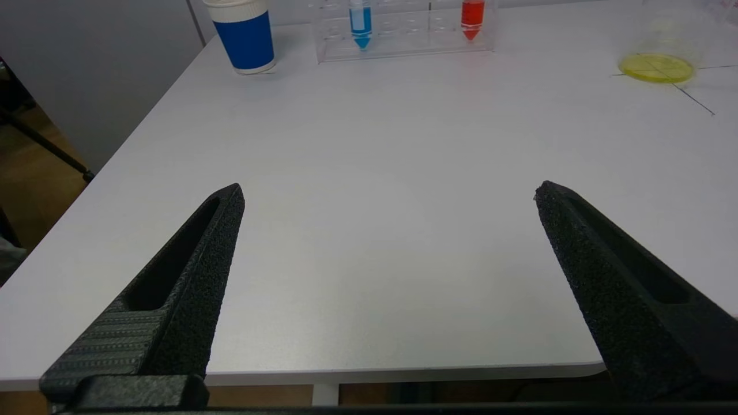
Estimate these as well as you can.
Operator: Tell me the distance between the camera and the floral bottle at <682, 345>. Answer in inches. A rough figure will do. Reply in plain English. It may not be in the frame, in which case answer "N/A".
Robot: N/A
Operator: is point <209, 260> more distant from the lens than point <349, 360>
True or false?
Robot: false
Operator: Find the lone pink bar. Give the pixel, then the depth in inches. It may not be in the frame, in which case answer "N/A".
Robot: N/A
Operator: At which pixel can you see the white tabletop, and how far away, in inches? It may not be in the frame, in which case answer "N/A".
Robot: <369, 230>, 12 inches
Operator: How far is it from point <652, 376> over to point <324, 29>? Answer in inches. A rough figure will do. Reply in plain English.
Robot: A string stretched from point <652, 376> to point <324, 29> would measure 24 inches.
